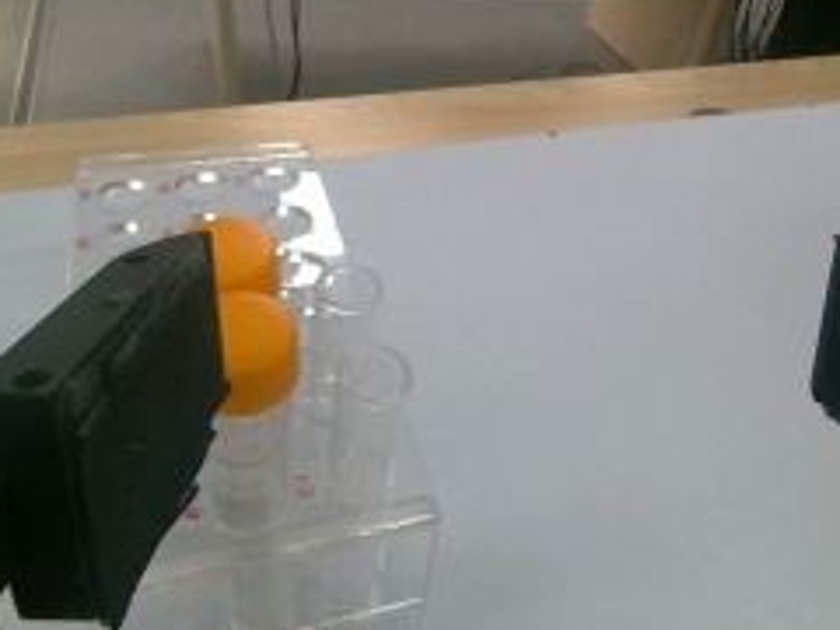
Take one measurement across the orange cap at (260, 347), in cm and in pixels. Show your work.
Real size ≈ 2.1 cm
Opposite edges: (260, 295), (260, 414)
Apparent size = 414 − 295 = 119 px
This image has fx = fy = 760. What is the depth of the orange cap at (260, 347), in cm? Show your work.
Depth = focal length × real size ÷ apparent size = 760 × 2.1 ÷ 119 = 13.4 cm
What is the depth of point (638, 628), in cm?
22.1
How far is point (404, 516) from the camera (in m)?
0.164
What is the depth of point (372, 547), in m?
0.168
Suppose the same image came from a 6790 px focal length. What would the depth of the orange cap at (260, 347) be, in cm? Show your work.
Depth = focal length × real size ÷ apparent size = 6790 × 2.1 ÷ 119 = 119.8 cm
